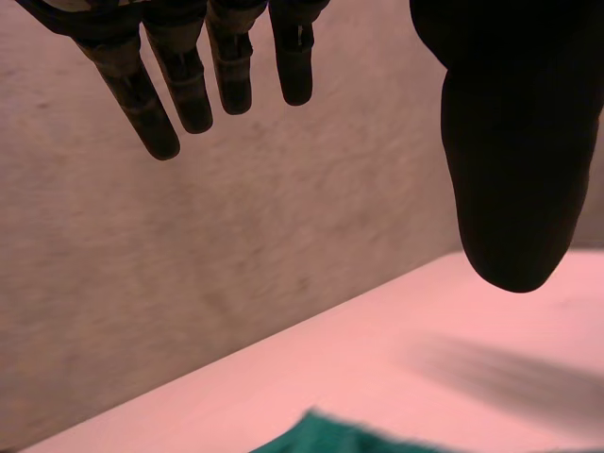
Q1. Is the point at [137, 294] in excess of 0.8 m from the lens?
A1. no

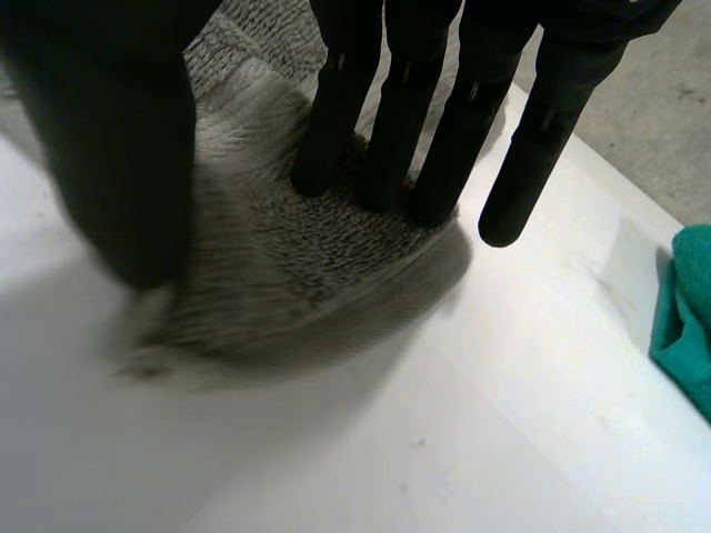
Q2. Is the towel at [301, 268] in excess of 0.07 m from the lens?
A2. yes

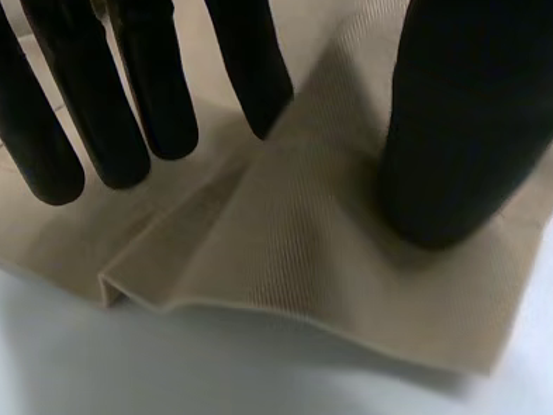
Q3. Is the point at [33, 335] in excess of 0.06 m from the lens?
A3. yes

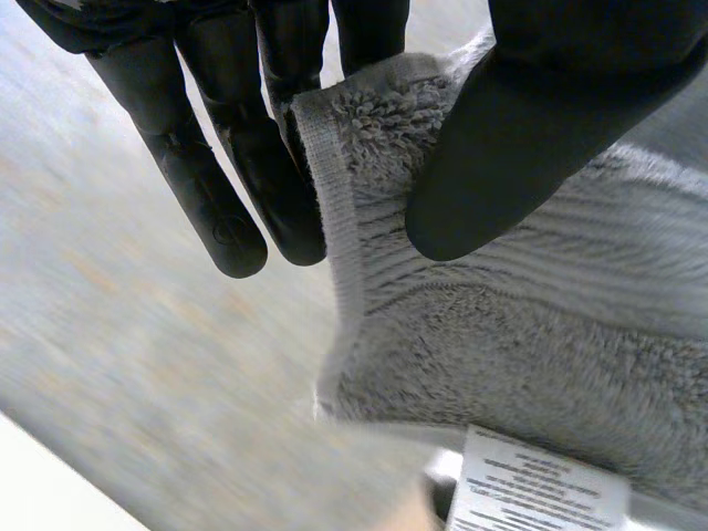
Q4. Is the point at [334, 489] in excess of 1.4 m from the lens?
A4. no

